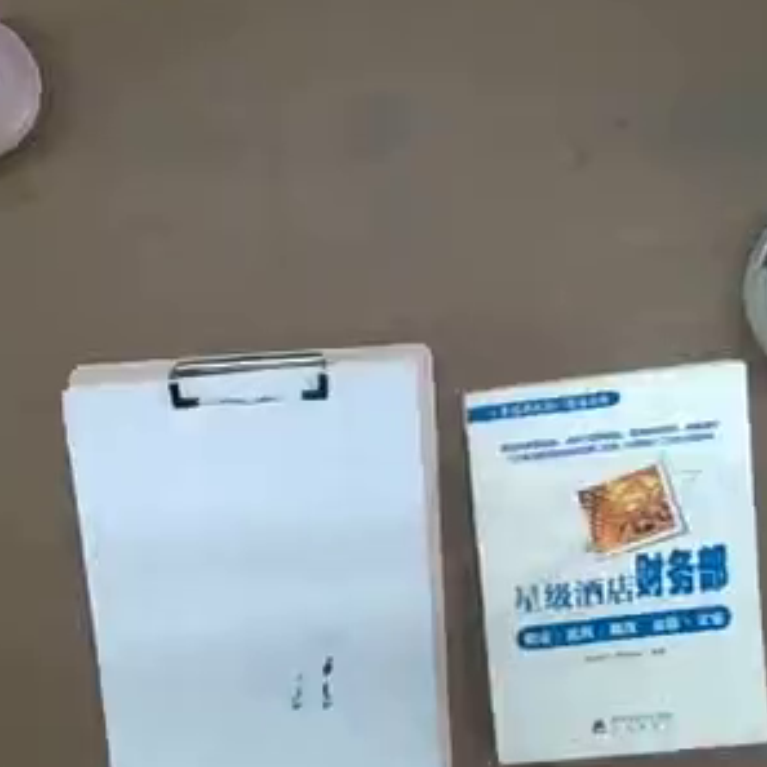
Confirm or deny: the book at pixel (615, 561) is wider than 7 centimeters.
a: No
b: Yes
b
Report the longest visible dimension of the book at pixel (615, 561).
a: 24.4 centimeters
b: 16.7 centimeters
a
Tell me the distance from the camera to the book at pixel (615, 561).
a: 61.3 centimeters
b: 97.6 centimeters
a
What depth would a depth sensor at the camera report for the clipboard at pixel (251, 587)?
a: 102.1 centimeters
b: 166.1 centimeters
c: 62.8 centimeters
c
